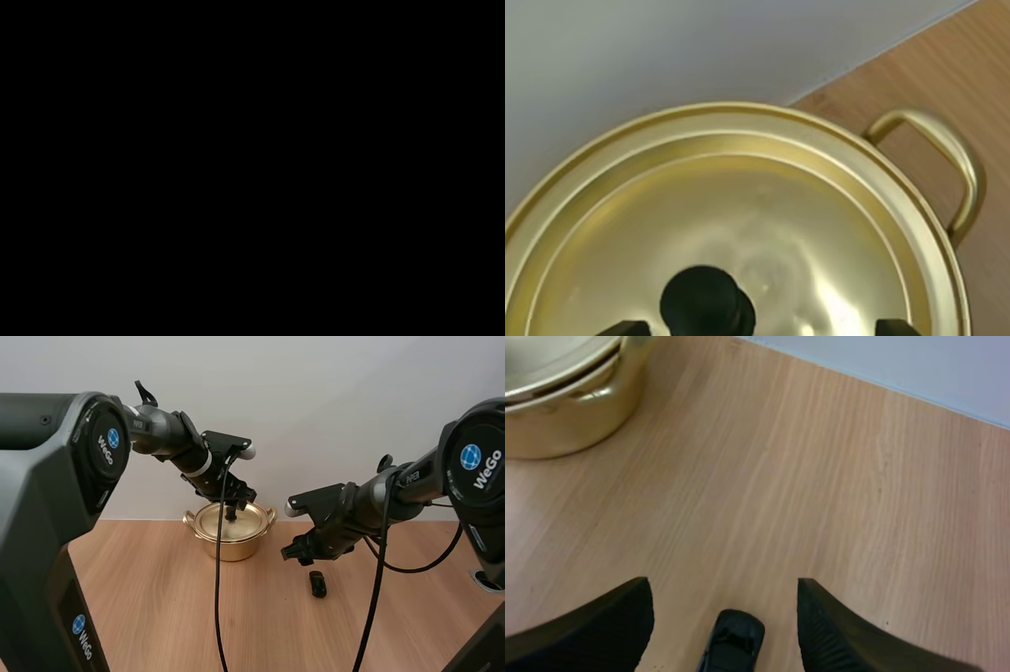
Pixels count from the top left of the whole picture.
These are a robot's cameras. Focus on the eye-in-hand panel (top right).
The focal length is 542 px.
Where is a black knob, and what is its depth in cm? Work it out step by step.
Pixel: (708, 313)
Edges: (670, 332), (746, 294)
Size in the image = √((746 − 670)² + (332 − 294)²) = 85 px
Actual size ≈ 2.5 cm
Depth = focal length × actual size ÷ size in the image = 542 × 2.5 ÷ 85 = 15.9 cm
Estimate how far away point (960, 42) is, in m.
0.317
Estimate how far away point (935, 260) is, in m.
0.190
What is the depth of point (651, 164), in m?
0.206
